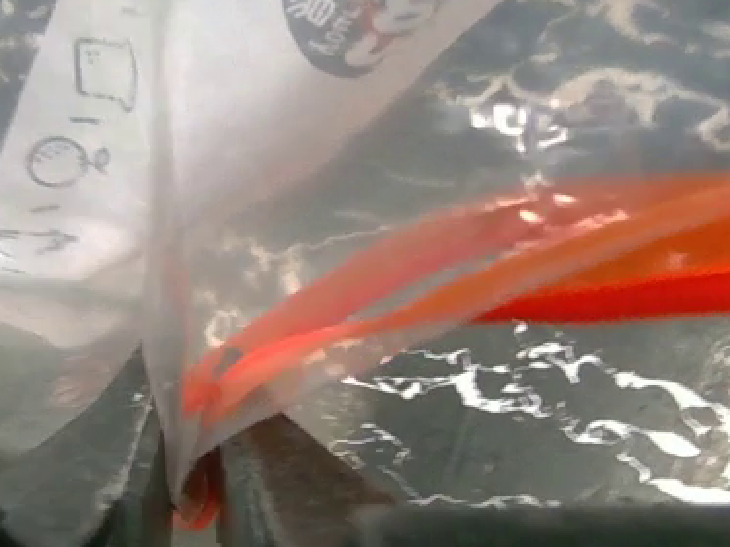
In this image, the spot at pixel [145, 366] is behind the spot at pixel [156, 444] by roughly 0.026 m.
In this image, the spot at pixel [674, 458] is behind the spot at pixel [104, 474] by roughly 0.237 m.
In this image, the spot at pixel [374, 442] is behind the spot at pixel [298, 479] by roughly 0.242 m.
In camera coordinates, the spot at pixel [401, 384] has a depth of 0.338 m.
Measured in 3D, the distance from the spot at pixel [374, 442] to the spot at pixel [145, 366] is 0.211 m.
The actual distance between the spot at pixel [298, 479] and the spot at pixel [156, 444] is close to 0.023 m.
